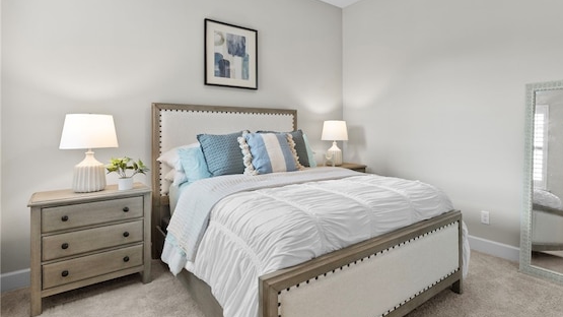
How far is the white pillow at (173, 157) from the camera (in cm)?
281.6
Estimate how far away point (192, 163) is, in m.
2.623
